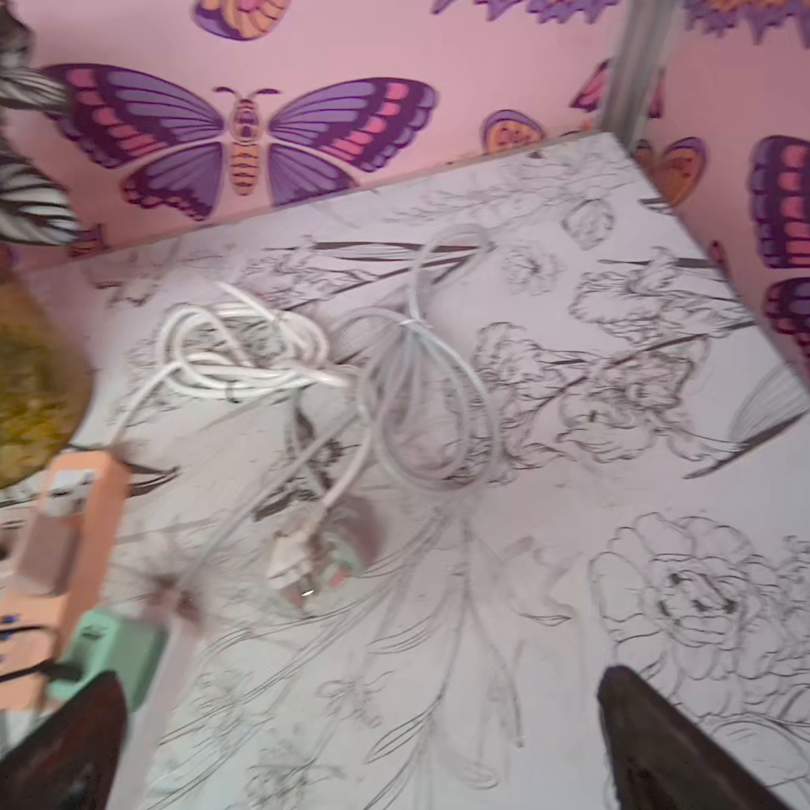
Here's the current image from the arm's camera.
Robot, how far forward along the approach axis is the peach power strip at column 6, row 653 from your fingertips?
[a] 14.2cm
[b] 30.1cm
a
The peach power strip at column 6, row 653: left or right of the hand?
[a] left
[b] right
a
